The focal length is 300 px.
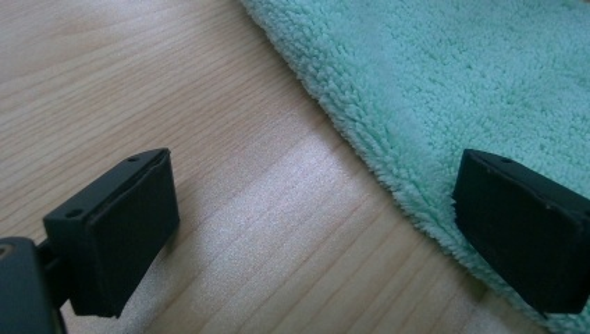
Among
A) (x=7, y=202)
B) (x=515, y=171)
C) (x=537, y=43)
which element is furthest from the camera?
(x=537, y=43)

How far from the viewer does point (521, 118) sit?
0.103 m

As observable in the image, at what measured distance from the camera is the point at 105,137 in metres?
0.108

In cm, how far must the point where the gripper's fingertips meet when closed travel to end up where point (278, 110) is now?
2.1

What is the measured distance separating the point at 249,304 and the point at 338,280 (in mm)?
27

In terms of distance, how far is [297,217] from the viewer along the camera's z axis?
99 millimetres

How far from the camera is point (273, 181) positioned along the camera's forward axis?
103 mm

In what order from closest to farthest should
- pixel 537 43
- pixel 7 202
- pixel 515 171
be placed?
pixel 515 171 < pixel 7 202 < pixel 537 43

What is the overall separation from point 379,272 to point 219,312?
0.161 ft

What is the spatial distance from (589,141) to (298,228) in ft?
0.328

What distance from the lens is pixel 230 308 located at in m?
0.087

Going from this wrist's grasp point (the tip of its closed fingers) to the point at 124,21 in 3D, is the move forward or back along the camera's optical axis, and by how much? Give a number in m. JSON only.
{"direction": "forward", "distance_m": 0.023}

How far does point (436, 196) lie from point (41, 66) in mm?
154

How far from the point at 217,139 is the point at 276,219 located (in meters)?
0.036

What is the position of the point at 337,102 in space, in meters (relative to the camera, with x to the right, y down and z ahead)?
(0.014, -0.021, 0.098)

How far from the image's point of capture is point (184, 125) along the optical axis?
0.364 ft

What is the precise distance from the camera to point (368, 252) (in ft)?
0.311

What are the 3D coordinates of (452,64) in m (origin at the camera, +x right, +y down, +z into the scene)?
(0.060, -0.039, 0.114)

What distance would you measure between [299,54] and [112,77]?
76 mm

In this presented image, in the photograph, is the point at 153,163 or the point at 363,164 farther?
the point at 363,164

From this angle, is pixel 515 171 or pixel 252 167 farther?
pixel 252 167

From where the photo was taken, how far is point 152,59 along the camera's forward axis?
123mm

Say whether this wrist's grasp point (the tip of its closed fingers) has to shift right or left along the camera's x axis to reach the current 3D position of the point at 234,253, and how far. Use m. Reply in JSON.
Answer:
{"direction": "left", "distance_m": 0.023}

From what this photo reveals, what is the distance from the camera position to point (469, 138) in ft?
0.326

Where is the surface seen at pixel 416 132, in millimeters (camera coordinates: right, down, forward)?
(40, -11, 99)

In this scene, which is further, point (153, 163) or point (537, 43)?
point (537, 43)

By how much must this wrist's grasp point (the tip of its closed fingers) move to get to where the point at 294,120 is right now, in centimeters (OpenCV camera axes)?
(-0.5, -1.3, 0.6)
